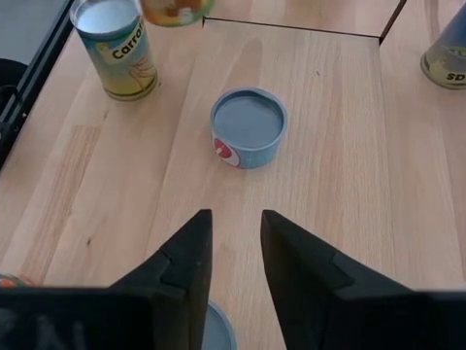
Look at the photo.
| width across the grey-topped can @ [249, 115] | 6.2 centimeters |
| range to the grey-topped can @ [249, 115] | 27.6 centimeters |
